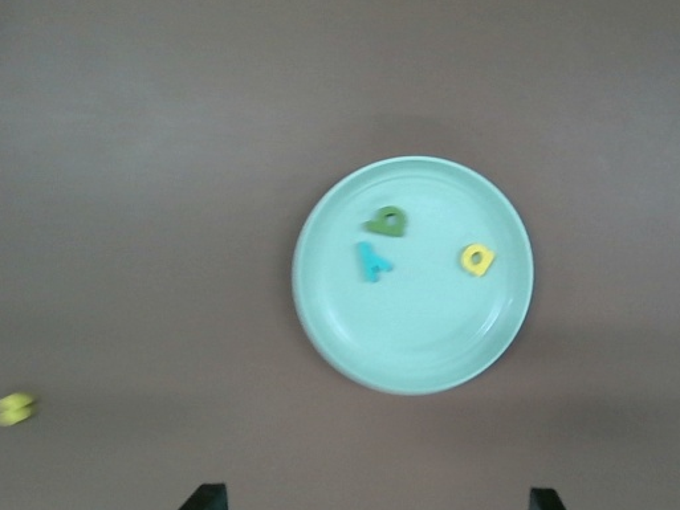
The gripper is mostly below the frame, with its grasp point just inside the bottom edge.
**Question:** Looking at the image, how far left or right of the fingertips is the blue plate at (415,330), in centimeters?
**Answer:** 1.2 cm to the right

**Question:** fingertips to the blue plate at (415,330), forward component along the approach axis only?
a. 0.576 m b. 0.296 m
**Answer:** b.

